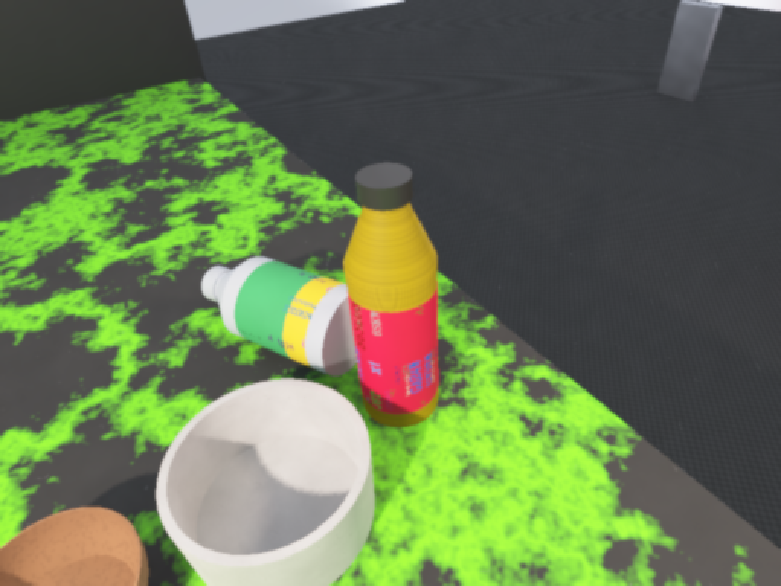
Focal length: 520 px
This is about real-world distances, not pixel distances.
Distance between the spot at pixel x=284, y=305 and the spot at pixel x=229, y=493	0.130 m
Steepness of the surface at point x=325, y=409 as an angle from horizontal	89 deg
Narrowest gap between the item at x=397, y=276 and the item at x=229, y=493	0.026 m
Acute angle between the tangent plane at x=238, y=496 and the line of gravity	90 deg
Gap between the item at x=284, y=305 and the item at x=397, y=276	0.021 m
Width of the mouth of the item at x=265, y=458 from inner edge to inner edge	0.107 m
